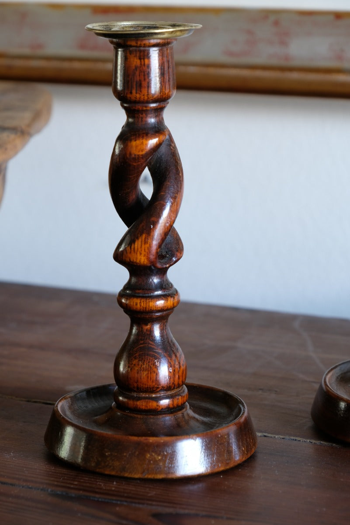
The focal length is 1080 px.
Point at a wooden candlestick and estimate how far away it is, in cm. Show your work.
Position in the image: (149, 299)
Endpoints: (142, 22), (152, 475)
Span in the image = √((152 - 142)² + (475 - 22)²) = 453 px
Actual span ≈ 26.0 cm
Depth = focal length · actual span / span in the image = 1080 · 26.0 / 453 = 62.0 cm
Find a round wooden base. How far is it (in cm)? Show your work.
Position in the image: (151, 434)
Endpoints: (46, 432), (255, 435)
Span in the image = √((255 - 46)² + (435 - 432)²) = 209 px
Actual span ≈ 11.9 cm
Depth = focal length · actual span / span in the image = 1080 · 11.9 / 209 = 61.5 cm
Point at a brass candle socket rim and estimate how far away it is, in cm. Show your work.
Position in the image: (141, 29)
Endpoints: (86, 28), (200, 27)
Span in the image = √((200 - 86)² + (28 - 27)²) = 114 px
Actual span ≈ 6.3 cm
Depth = focal length · actual span / span in the image = 1080 · 6.3 / 114 = 59.7 cm
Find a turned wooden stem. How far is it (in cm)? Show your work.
Position in the image: (148, 227)
Endpoints: (143, 38), (150, 411)
Span in the image = √((150 - 143)² + (411 - 38)²) = 373 px
Actual span ≈ 21.4 cm
Depth = focal length · actual span / span in the image = 1080 · 21.4 / 373 = 62.0 cm
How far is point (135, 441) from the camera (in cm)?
59.4
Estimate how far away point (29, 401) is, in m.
0.74
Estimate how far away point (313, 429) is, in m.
0.69
